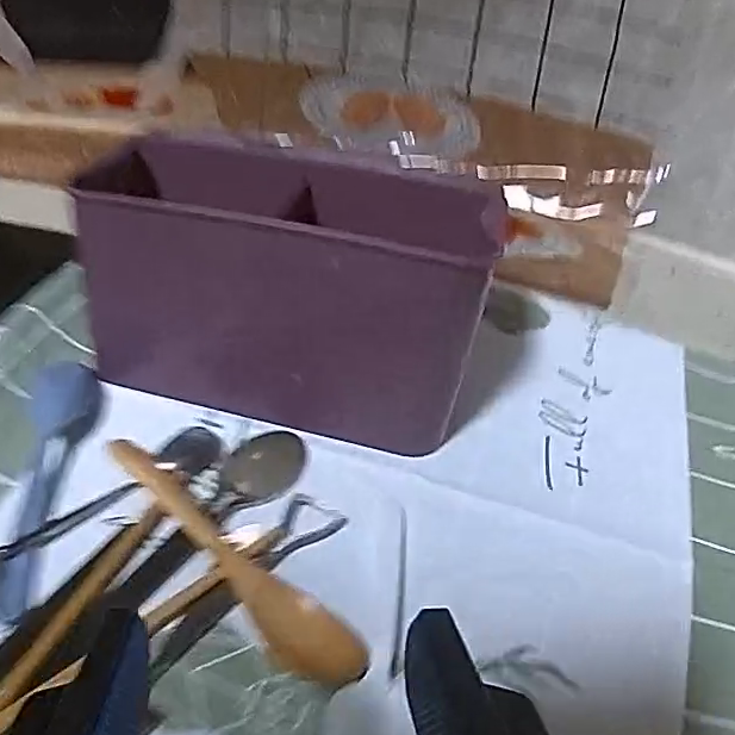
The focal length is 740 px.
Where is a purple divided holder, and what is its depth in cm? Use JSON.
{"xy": [278, 284], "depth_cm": 29.8}
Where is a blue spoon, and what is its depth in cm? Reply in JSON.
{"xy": [66, 397], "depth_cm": 34.2}
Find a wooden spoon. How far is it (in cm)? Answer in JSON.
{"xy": [311, 643], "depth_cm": 26.1}
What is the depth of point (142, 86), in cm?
47.7
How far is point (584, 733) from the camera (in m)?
0.24
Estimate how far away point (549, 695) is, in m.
0.25
